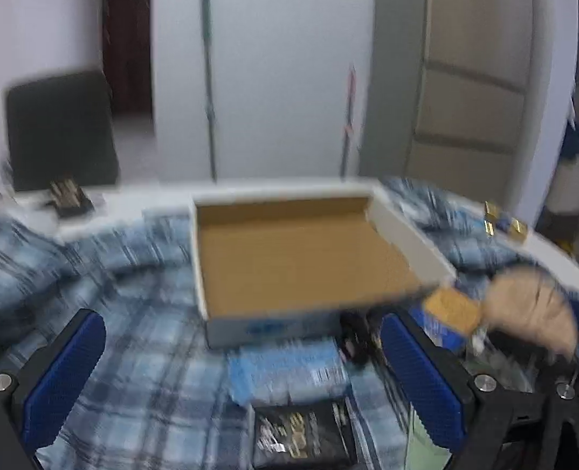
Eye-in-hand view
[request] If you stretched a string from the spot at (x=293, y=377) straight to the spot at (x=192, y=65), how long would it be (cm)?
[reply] 134.4 cm
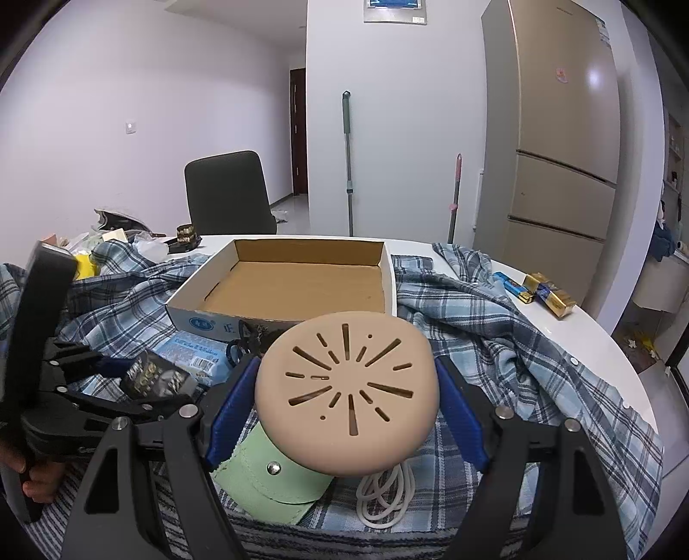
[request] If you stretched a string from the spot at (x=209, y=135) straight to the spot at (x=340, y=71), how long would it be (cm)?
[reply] 163.5 cm
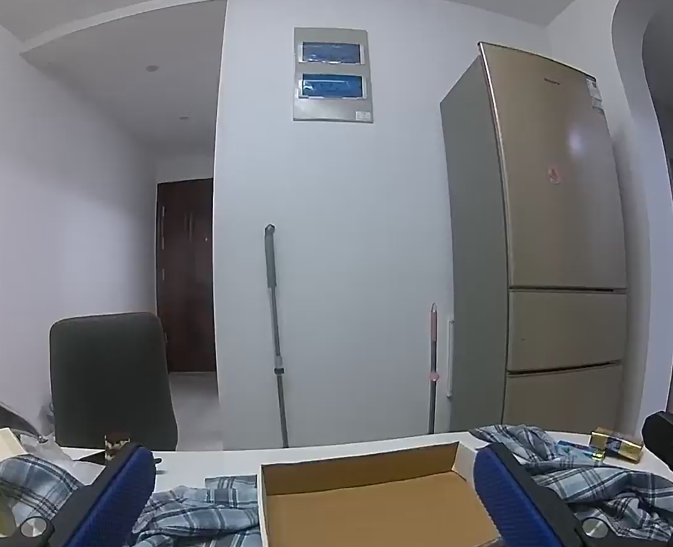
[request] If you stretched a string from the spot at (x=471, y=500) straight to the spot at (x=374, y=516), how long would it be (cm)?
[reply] 10.9 cm
